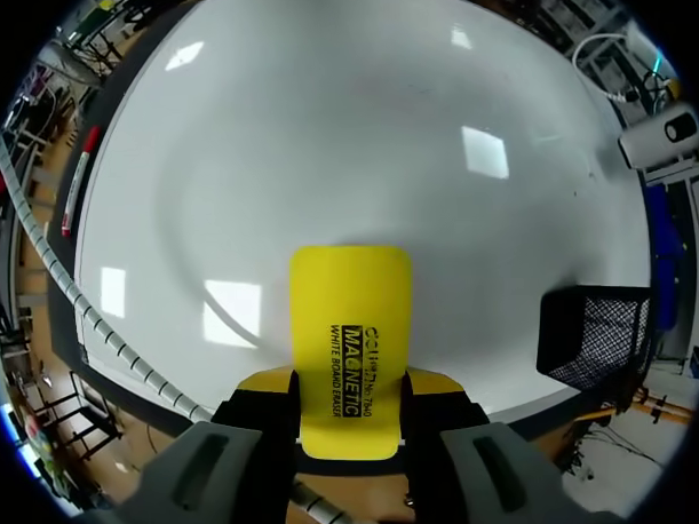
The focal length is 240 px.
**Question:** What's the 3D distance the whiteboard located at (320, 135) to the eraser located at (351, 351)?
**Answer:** 0.136 m

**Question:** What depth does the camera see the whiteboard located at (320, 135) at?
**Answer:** 0.148 m

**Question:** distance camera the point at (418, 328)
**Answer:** 0.144 m

